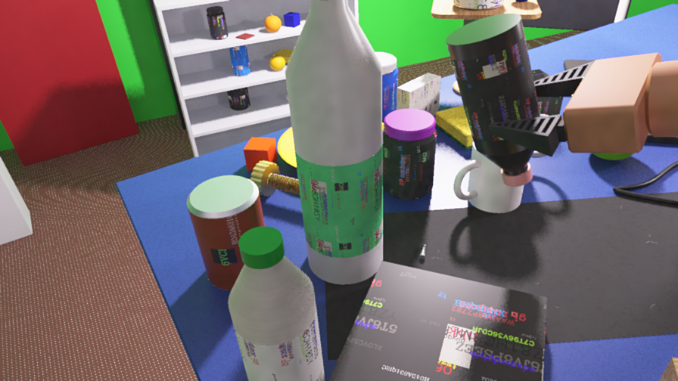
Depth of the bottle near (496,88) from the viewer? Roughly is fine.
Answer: In this image, the depth of the bottle near (496,88) is roughly 439mm.
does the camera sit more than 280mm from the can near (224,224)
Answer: yep
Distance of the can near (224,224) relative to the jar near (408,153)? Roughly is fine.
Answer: The straight-line distance between the jar near (408,153) and the can near (224,224) is 253mm.
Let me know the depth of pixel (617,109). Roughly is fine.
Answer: The range from the camera to pixel (617,109) is 370mm.
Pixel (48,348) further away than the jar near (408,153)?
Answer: yep
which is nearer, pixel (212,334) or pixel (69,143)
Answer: Between pixel (212,334) and pixel (69,143), the one more in the foreground is pixel (212,334).
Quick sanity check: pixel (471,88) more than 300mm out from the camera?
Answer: yep
